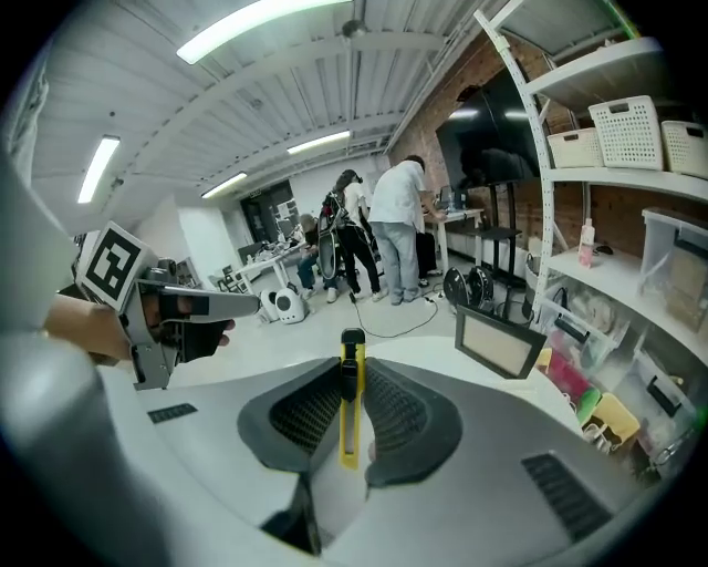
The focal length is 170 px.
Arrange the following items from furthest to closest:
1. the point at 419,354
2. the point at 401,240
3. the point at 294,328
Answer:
1. the point at 294,328
2. the point at 401,240
3. the point at 419,354

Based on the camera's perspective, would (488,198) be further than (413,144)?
No

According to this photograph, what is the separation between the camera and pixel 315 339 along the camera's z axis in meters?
1.575

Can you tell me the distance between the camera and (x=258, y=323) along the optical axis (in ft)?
7.073

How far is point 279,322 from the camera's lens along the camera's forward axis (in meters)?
2.038

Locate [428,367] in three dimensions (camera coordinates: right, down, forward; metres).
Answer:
(0.141, 0.165, 0.294)

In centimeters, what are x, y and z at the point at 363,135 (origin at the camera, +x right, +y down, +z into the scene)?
(16.5, -364.4, 333.1)

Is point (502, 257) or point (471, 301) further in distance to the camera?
point (502, 257)

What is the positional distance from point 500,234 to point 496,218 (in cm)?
30.7

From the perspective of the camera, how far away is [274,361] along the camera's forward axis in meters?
1.421

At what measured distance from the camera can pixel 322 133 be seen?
107.16 inches

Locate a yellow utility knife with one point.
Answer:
(351, 413)

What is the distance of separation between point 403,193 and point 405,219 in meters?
0.230

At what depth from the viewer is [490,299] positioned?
1.081 m

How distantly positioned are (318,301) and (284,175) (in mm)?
3978

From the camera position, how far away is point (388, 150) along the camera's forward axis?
3.928 m

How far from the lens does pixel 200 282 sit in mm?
2965

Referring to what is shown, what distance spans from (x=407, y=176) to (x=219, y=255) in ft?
15.468
